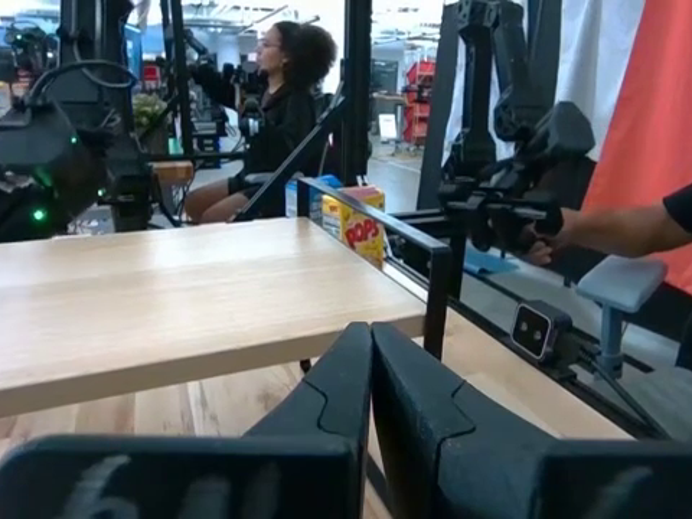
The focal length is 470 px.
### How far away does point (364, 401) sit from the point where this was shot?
It's about 6.8 centimeters away.

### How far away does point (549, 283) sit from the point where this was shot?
It's about 290.3 centimeters away.

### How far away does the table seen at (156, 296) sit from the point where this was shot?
It's about 23.4 centimeters away.

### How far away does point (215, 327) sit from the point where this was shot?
It's about 20.4 centimeters away.

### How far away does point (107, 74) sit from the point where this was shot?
It's about 53.3 centimeters away.

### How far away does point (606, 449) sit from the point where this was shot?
It's about 3.6 centimeters away.

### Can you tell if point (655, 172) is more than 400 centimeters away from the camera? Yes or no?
no

